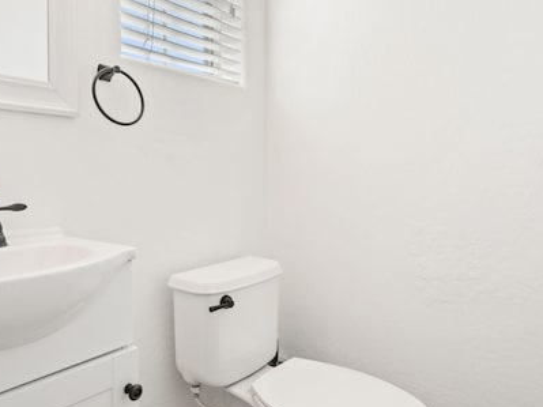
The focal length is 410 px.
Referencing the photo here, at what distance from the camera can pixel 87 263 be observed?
697mm

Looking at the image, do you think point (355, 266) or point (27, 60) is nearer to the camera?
point (27, 60)

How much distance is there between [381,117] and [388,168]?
0.18 metres

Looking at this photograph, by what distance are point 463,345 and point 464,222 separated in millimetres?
385

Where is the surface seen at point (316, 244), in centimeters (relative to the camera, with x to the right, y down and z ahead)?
(17, 16, 166)

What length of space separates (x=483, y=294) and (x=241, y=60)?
1.20 meters

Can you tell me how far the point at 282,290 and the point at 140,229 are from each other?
29.8 inches

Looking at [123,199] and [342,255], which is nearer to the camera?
[123,199]

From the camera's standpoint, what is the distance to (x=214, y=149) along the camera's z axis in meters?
1.49

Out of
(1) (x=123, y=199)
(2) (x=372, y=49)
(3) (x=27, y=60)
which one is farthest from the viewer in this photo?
(2) (x=372, y=49)

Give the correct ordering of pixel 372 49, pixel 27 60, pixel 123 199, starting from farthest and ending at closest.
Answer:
pixel 372 49 > pixel 123 199 > pixel 27 60

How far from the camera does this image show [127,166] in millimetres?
1188

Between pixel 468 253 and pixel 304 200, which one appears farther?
pixel 304 200

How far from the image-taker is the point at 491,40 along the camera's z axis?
1259 mm

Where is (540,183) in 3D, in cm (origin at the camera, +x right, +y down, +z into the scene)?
(76, -6, 122)

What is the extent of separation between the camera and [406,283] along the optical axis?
4.78 feet

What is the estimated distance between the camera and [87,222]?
1.10 metres

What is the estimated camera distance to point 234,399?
4.47ft

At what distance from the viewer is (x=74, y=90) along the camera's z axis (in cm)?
103

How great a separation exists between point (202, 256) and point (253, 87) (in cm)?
73

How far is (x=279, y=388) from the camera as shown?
1195mm

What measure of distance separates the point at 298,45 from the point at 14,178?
1.17 meters

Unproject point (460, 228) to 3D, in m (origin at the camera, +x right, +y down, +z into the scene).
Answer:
(0.59, 0.07, 1.35)
